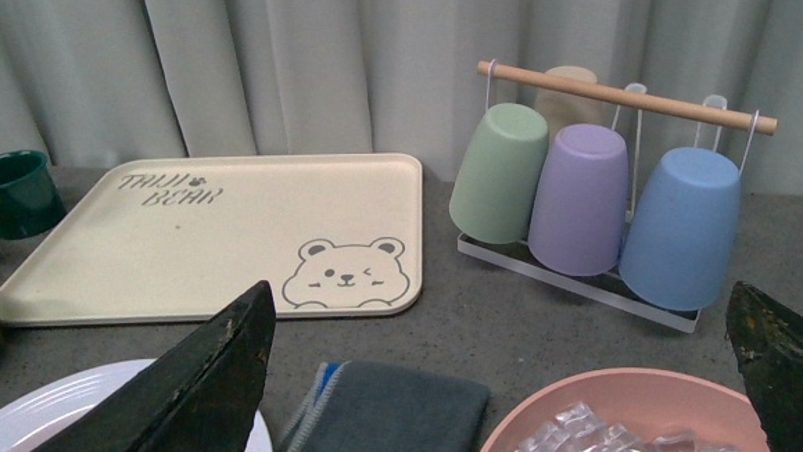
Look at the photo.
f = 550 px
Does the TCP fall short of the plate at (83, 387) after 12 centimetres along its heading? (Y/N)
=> Y
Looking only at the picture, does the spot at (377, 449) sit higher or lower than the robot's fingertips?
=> lower
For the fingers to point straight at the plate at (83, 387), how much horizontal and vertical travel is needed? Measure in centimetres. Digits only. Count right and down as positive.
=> -26.3, 25.6
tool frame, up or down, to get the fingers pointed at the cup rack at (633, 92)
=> down
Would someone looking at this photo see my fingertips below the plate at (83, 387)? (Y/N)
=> N
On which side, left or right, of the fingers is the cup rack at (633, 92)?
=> right
